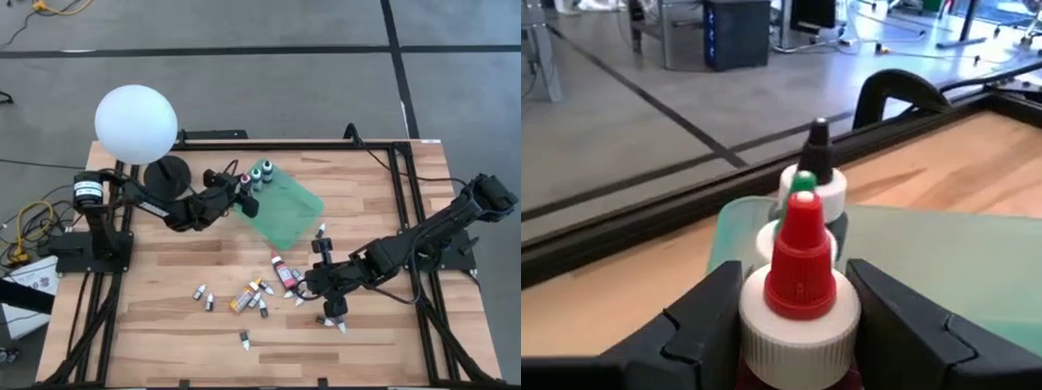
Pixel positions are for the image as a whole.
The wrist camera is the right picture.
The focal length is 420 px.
Operator: Camera-wise, the dark red food coloring bottle at pixel x=796, y=297 or the surface at x=731, y=146, which is closer?
Robot: the dark red food coloring bottle at pixel x=796, y=297
Operator: Camera-wise, the surface at x=687, y=113 or the surface at x=586, y=146, which is closer?
Robot: the surface at x=586, y=146
Operator: Camera-wise, the surface at x=904, y=92 or the surface at x=649, y=216, which is closer?
Robot: the surface at x=649, y=216
Operator: How far is the surface at x=974, y=293 from me, looking through this camera, in inches? A rough figure will do.
Robot: roughly 10 inches
